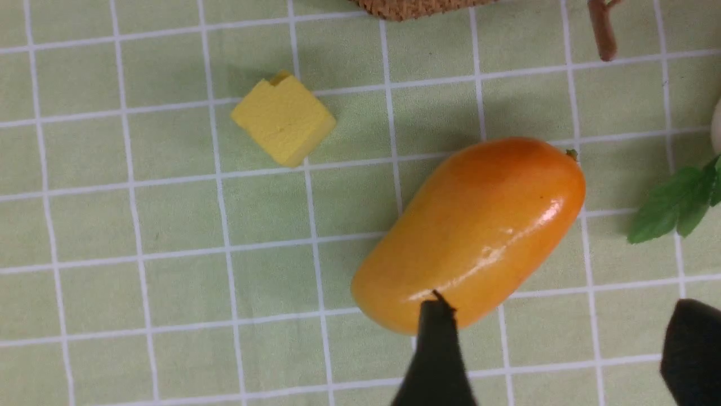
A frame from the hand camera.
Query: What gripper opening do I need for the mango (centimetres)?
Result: 6
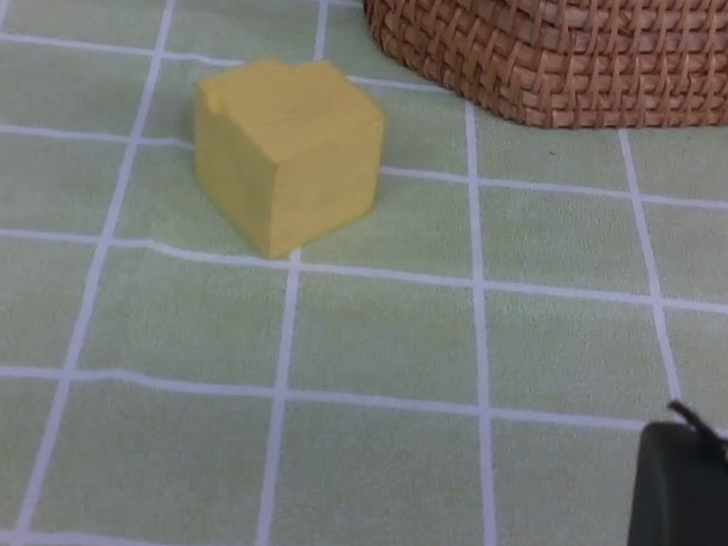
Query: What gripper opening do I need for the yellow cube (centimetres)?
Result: 5
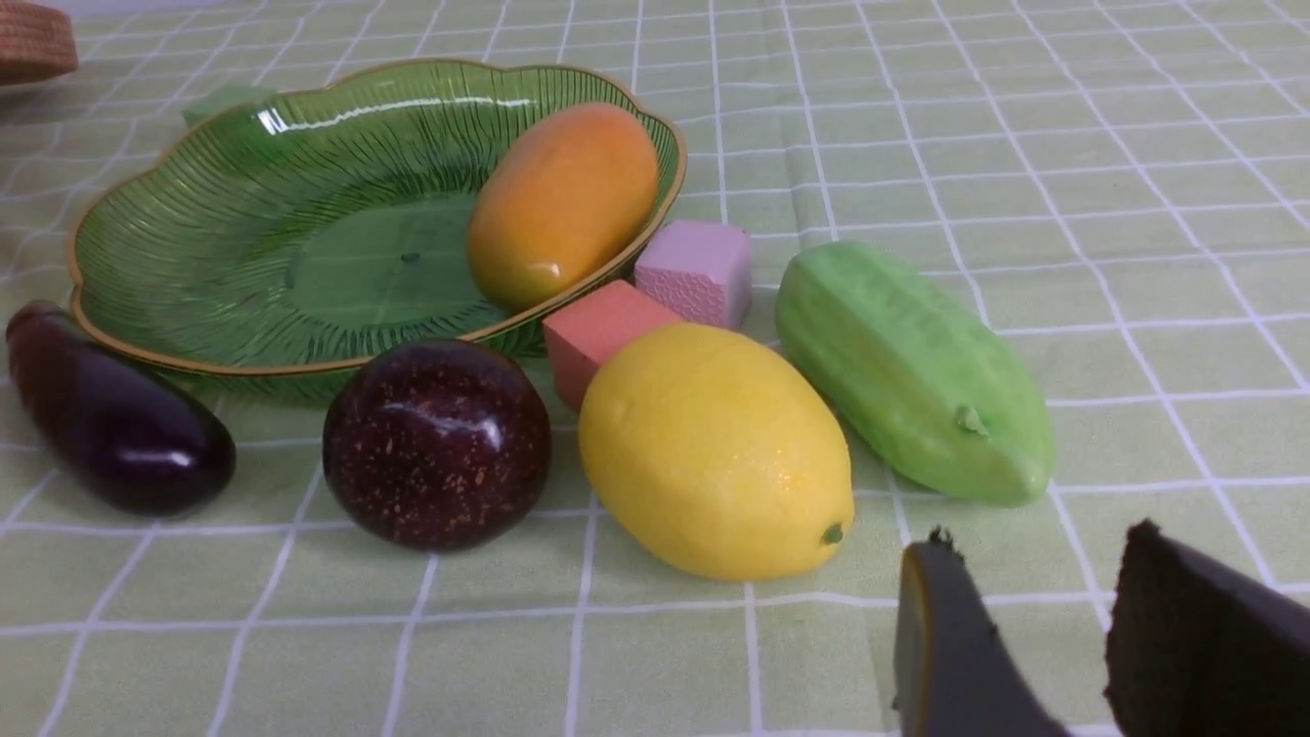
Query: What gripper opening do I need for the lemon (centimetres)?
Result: 9
